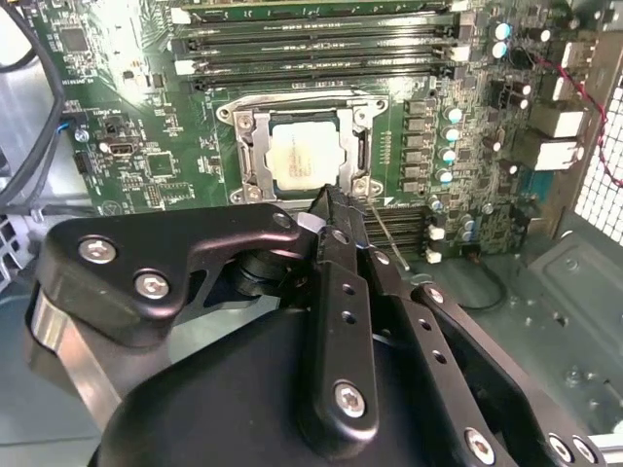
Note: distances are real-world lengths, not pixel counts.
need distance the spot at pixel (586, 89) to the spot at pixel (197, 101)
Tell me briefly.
Close to 22.4 centimeters.

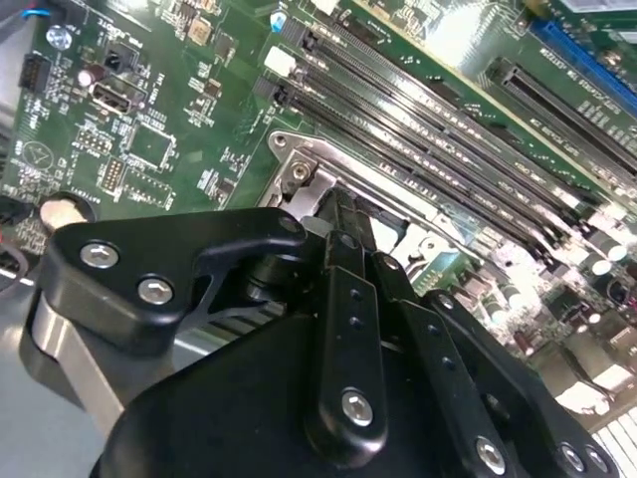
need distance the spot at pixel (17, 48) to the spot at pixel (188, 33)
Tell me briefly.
Close to 7.5 centimeters.

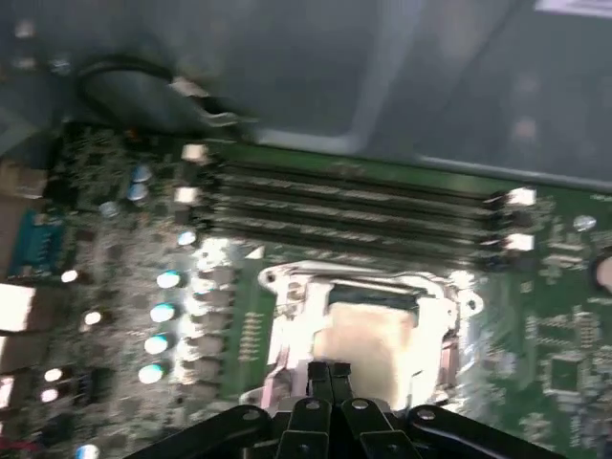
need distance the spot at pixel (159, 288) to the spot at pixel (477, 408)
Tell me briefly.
Close to 15.4 centimeters.

